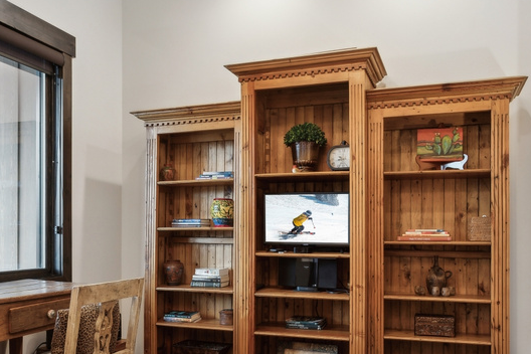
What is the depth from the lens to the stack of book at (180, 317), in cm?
359.2
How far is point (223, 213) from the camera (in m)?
3.527
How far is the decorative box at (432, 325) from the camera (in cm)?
306.8
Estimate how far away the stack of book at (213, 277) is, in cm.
352.5
